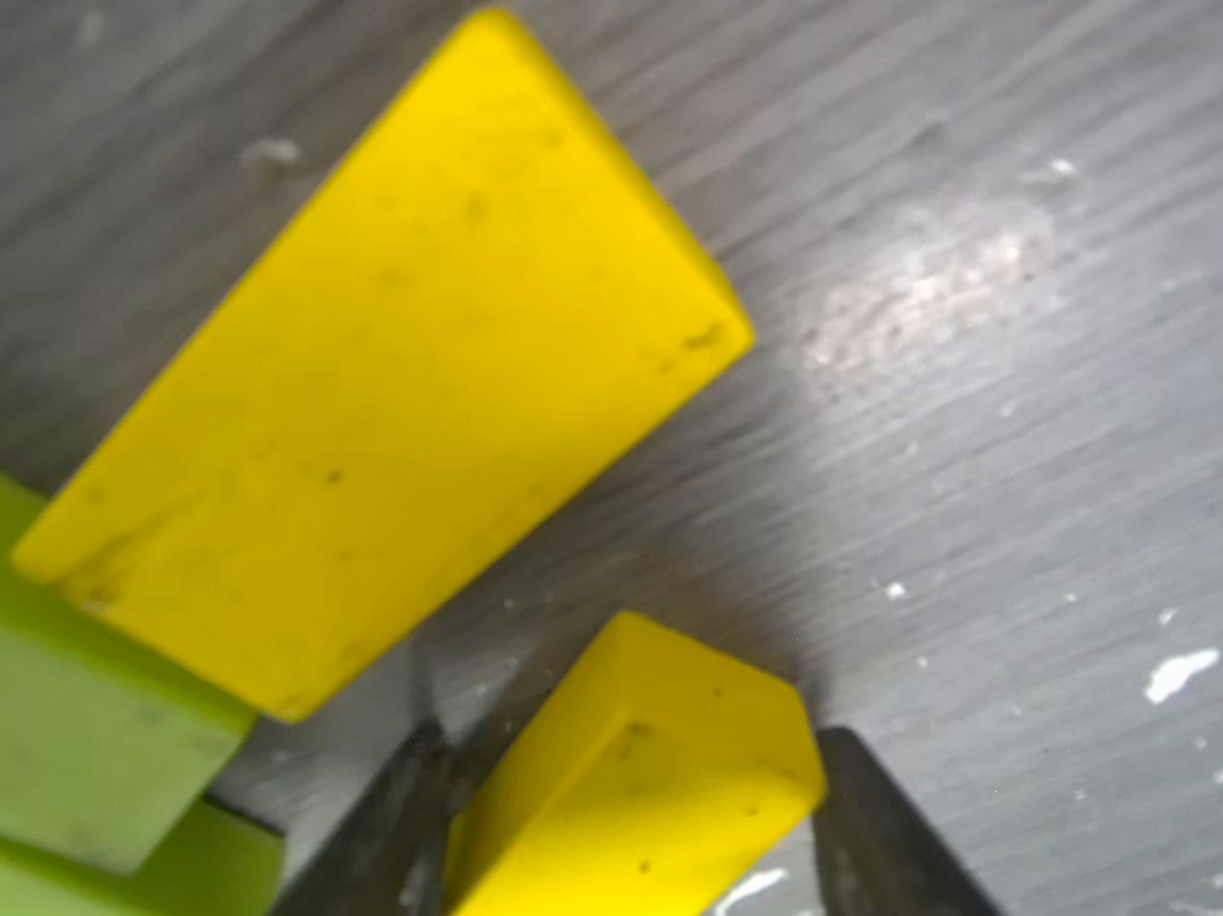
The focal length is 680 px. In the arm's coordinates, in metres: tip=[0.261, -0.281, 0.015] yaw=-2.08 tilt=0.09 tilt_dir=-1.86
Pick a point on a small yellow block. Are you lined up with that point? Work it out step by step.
Small yellow block: pixel (629, 816)
Spot straight below the gripper: (618, 774)
Gap right in the picture: about 0.000 m
Gap up in the picture: about 0.013 m (measured in the arm's xy plane; from this camera angle, the point appears below the landing spot)
Picture right, in the arm's axes = (cos(yaw), sin(yaw)) = (cos(-2.08), sin(-2.08)) = (-0.487, -0.873)
Picture up, in the arm's axes = (-sin(yaw), cos(yaw)) = (0.873, -0.487)
Move = gap right * picture right + gap up * picture up = 0.000 * (-0.487, -0.873) + 0.013 * (0.873, -0.487) = (0.011, -0.006) m
Target = tip + move = (0.261, -0.281) + (0.011, -0.006) = (0.272, -0.287) m
Distance to move = sqrt(0.011^2 + (-0.006)^2) = 0.013 m
Lined up (within 0.02 m)? 0.013 < 0.02, so yes
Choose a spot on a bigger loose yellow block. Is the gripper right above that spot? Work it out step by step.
Bigger loose yellow block: pixel (396, 372)
Spot straight below the gripper: (618, 774)
Gap right in the picture: about -0.018 m
Gap up in the picture: about 0.065 m
Picture right, in the arm's axes = (cos(yaw), sin(yaw)) = (cos(-2.08), sin(-2.08)) = (-0.487, -0.873)
Picture up, in the arm's axes = (-sin(yaw), cos(yaw)) = (0.873, -0.487)
Move = gap right * picture right + gap up * picture up = -0.018 * (-0.487, -0.873) + 0.065 * (0.873, -0.487) = (0.066, -0.016) m
Target = tip + move = (0.261, -0.281) + (0.066, -0.016) = (0.327, -0.297) m
Distance to move = sqrt(0.066^2 + (-0.016)^2) = 0.068 m
Lined up (within 0.02 m)? 0.068 >= 0.02, so no
